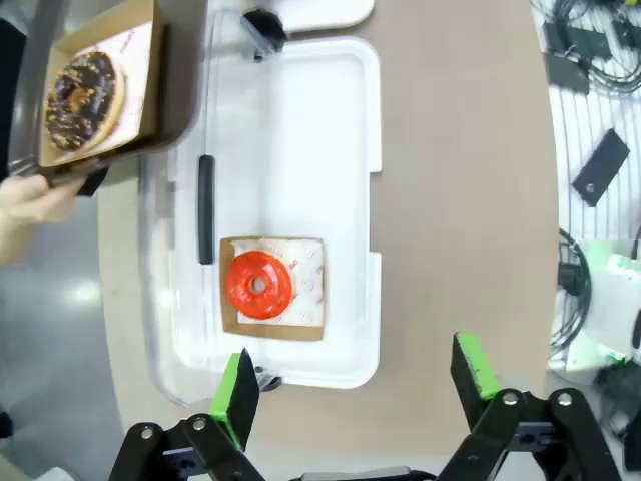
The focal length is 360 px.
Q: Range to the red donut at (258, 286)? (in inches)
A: About 18.6 in
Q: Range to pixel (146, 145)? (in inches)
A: About 10.2 in
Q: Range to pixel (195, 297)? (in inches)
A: About 20.3 in
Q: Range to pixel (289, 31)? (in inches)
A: About 17.5 in
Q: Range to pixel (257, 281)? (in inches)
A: About 18.6 in
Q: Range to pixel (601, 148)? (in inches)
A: About 19.6 in
